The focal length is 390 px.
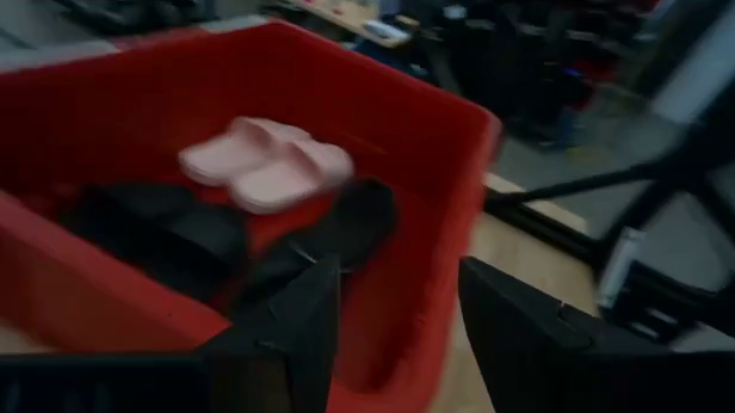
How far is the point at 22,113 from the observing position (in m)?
0.36

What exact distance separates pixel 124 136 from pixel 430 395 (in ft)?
1.56

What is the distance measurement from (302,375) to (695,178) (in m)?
0.79

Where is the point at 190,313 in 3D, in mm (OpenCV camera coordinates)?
(-105, 63, 226)

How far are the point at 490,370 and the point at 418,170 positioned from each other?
0.64m

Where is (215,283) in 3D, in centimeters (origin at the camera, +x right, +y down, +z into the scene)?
(-17.7, 8.9, 44.6)

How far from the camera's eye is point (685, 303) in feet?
2.44

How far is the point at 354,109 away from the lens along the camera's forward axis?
0.70 meters

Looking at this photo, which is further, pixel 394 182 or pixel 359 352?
pixel 394 182

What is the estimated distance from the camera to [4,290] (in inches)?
11.76

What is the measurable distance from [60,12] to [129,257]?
3465mm

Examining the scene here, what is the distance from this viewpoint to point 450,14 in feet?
2.61

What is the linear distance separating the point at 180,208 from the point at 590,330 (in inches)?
19.68

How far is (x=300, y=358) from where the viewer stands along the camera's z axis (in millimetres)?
63

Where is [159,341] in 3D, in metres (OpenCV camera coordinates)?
(-0.128, 0.083, 0.233)

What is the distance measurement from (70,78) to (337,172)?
380 mm

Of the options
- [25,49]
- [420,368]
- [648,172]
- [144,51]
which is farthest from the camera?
[25,49]

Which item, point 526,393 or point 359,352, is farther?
point 359,352

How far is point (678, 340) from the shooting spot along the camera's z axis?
29.87 inches

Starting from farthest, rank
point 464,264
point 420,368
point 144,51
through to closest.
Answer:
1. point 144,51
2. point 420,368
3. point 464,264

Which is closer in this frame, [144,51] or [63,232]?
[63,232]

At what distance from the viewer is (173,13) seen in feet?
9.19

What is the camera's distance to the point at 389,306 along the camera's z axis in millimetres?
525
